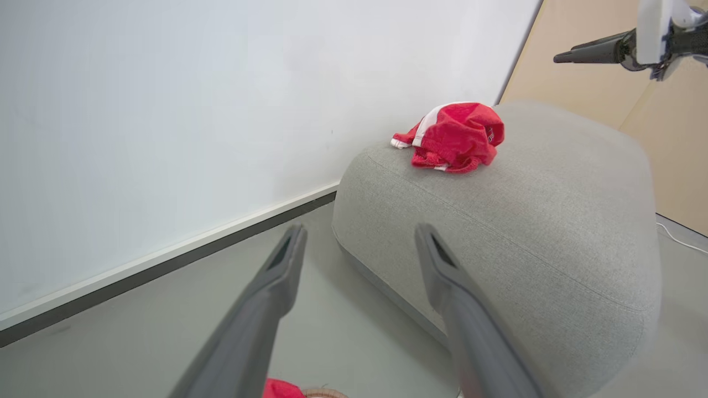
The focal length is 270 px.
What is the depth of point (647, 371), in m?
0.579
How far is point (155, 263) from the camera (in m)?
0.574
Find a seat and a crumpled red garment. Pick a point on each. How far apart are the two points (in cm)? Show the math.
Seat: pixel (498, 238), depth ≈ 40.0 cm
Crumpled red garment: pixel (453, 138), depth ≈ 43.8 cm
Difference in the image plane ≈ 16.9 cm
Depth difference = 43.8 − 40.0 = 3.8 cm
Straight-line distance = √(difference in the image plane² + depth difference²) = √(16.9² + 3.8²) = 17.3 cm
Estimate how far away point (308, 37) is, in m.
0.570
